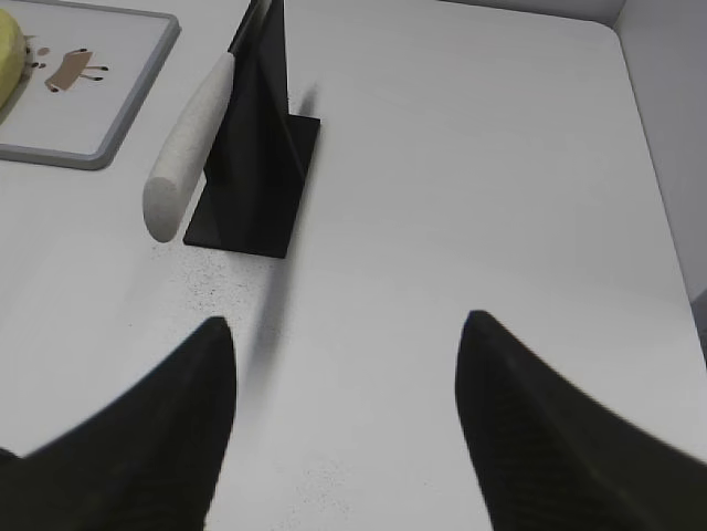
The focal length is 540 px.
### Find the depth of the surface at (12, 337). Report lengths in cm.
36.1

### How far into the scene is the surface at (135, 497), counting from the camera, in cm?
6.7

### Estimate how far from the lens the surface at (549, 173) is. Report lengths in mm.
477

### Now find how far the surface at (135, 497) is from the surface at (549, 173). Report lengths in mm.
464

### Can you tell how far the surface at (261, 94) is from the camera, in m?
0.377

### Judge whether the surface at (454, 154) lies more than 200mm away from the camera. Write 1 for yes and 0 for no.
1

